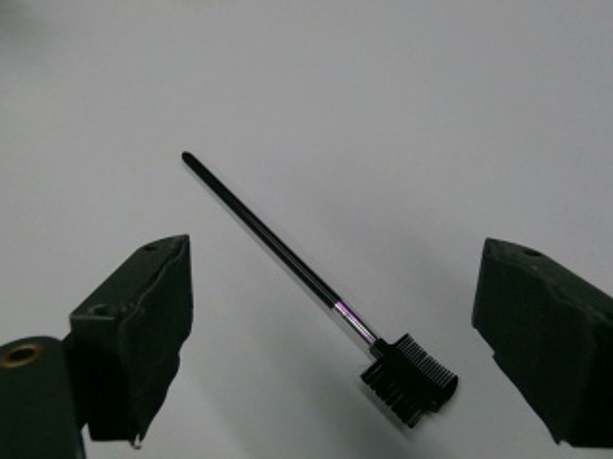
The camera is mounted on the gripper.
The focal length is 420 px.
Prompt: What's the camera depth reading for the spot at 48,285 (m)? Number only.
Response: 0.179

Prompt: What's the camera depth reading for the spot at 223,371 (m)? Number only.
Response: 0.151

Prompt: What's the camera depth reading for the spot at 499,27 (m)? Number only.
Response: 0.254

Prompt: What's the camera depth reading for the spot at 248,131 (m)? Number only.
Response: 0.223

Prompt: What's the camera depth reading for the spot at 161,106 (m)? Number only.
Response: 0.241

